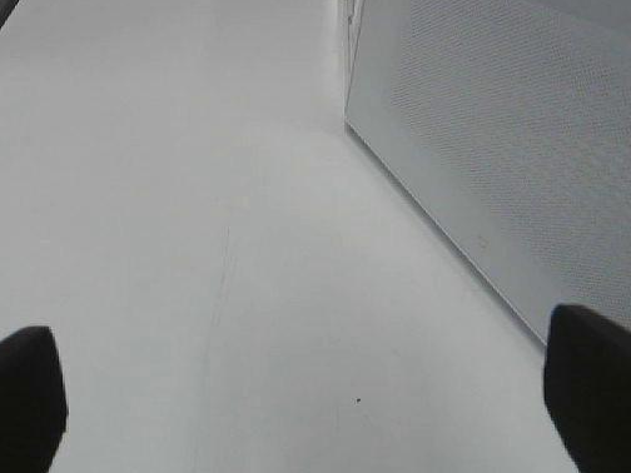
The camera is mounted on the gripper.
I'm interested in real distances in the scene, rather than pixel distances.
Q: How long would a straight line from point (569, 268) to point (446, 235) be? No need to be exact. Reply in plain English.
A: ~11 centimeters
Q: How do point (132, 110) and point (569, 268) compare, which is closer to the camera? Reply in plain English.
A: It's point (569, 268).
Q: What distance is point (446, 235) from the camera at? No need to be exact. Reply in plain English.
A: Depth: 44 centimeters.
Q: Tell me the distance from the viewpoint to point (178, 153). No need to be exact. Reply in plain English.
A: About 49 centimeters from the camera.
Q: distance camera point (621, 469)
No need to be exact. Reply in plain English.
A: About 10 centimeters from the camera.
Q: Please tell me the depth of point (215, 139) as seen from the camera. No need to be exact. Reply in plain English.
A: The depth is 50 centimeters.
